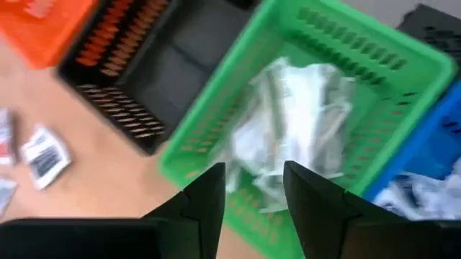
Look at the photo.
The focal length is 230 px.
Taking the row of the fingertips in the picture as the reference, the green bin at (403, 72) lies above it.
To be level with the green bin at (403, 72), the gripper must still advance 54mm.
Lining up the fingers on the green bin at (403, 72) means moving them 98mm to the right and 39mm up.
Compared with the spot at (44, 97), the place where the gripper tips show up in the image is lower.
